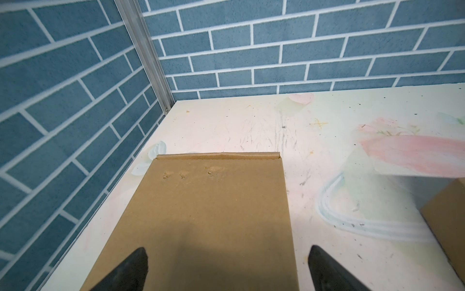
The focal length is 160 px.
Q: At what distance from the camera does the cardboard at pixel x=205, y=215 appear?
A: 15.1 cm
Q: How much do the fingers need to go left or right to get in line with the cardboard at pixel x=205, y=215?
A: 1.7 cm left
